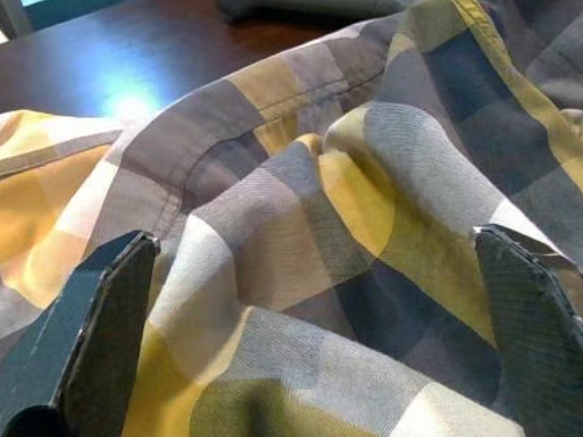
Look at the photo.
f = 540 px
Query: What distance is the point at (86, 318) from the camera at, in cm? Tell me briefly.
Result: Depth: 7.8 centimeters.
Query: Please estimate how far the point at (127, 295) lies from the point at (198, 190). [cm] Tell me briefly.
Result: About 14.9 centimeters.
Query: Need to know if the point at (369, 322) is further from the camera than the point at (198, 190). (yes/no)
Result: No
